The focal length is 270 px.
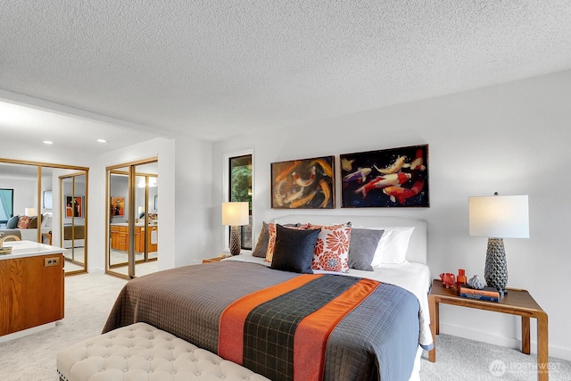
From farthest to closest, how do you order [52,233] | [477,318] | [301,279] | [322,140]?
1. [52,233]
2. [322,140]
3. [477,318]
4. [301,279]

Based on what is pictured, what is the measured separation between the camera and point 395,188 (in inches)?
120

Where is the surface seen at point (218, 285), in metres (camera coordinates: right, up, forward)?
(-0.51, -0.72, 2.07)

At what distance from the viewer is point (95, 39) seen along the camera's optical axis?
6.06 feet

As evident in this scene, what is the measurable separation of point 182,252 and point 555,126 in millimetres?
4630

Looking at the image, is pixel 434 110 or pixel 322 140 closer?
pixel 434 110

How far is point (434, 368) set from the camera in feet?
7.06

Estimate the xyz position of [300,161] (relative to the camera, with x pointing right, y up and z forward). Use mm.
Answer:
(203, 406, 3764)

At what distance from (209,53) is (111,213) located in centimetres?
456

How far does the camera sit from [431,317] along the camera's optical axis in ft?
7.15

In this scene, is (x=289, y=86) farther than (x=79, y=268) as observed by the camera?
No

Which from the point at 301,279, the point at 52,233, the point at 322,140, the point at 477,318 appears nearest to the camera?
the point at 301,279

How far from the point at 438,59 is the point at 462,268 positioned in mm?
1959

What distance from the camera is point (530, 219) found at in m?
2.44

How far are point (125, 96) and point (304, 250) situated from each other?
2.40m

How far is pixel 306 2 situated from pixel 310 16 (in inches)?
4.5

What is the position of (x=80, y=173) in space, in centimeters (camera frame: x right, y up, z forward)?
(-418, 35, 557)

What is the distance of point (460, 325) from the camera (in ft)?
8.83

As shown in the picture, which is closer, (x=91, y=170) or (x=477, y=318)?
(x=477, y=318)

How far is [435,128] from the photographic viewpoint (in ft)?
9.47

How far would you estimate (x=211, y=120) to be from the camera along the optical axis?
3656mm

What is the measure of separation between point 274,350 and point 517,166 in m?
2.66

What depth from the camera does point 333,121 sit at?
3.56 metres
